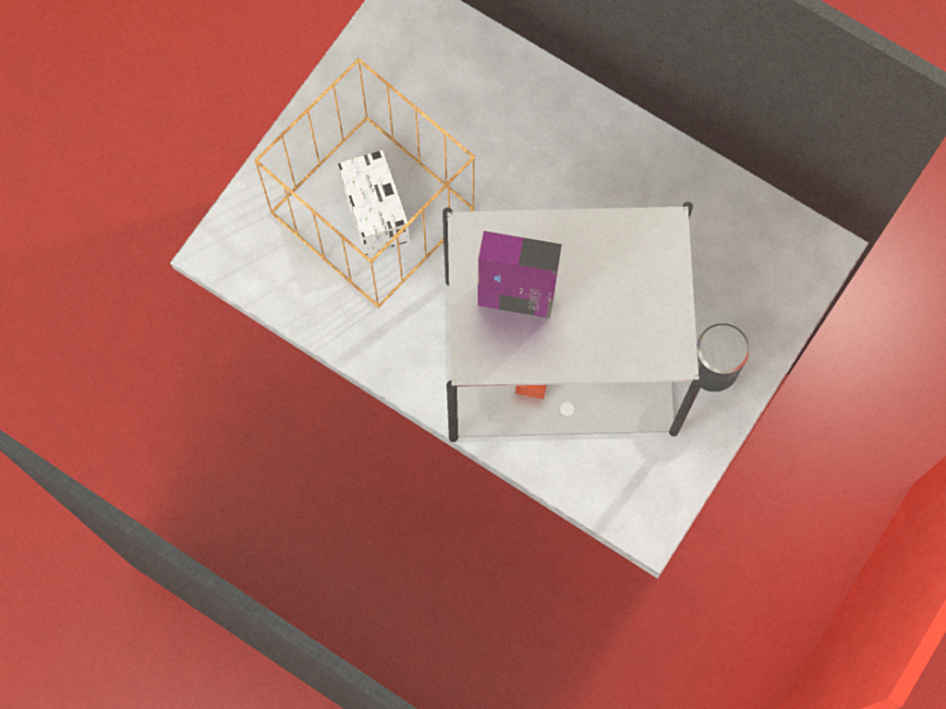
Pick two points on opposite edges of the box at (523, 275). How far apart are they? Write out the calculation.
Real size ≈ 9.7 cm
Edges: (477, 267), (555, 281)
Apparent size = √((555 - 477)² + (281 - 267)²) = 79 px
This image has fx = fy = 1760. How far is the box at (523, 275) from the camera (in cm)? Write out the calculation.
Distance = focal length × real size / apparent size = 1760 × 9.7 / 79 = 216.1 cm
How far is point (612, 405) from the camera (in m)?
2.56
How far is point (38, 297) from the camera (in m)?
3.61
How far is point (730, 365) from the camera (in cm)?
247.7
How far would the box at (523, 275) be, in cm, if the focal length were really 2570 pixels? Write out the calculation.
Distance = focal length × real size / apparent size = 2570 × 9.7 / 79 = 315.6 cm
